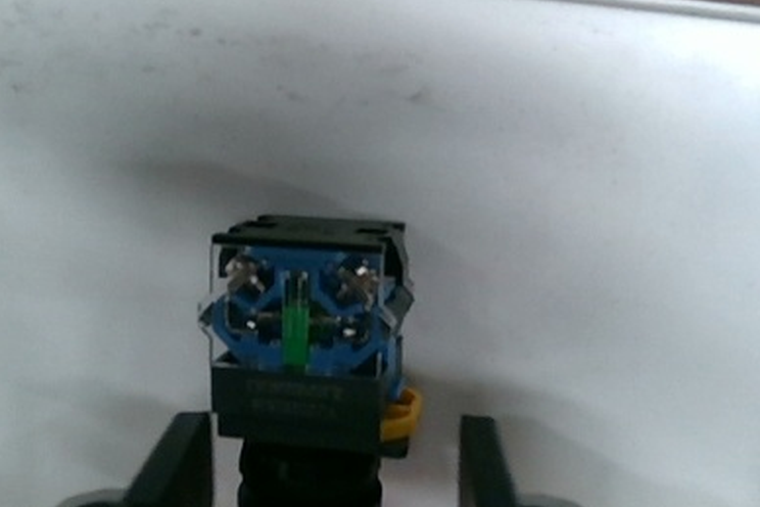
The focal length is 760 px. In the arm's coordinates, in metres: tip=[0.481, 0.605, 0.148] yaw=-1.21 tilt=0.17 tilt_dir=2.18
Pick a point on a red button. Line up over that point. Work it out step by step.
Red button: pixel (308, 384)
Going straight down, the gripper lands at: (338, 454)
Gap right in the image ~ 0.000 m
Gap up in the image ~ 0.027 m
Image right, in the arm's axes = (cos(yaw), sin(yaw)) = (cos(-1.21), sin(-1.21)) = (0.353, -0.936)
Image up, in the arm's axes = (-sin(yaw), cos(yaw)) = (0.936, 0.353)
Move = gap right * image right + gap up * image up = 0.000 * (0.353, -0.936) + 0.027 * (0.936, 0.353) = (0.025, 0.010) m
Target = tip + move = (0.481, 0.605) + (0.025, 0.010) = (0.506, 0.615) m
Distance to move = sqrt(0.025**2 + 0.010**2) = 0.027 m
Lined up to begin with (within 0.02 m)? 0.027 >= 0.02, so no
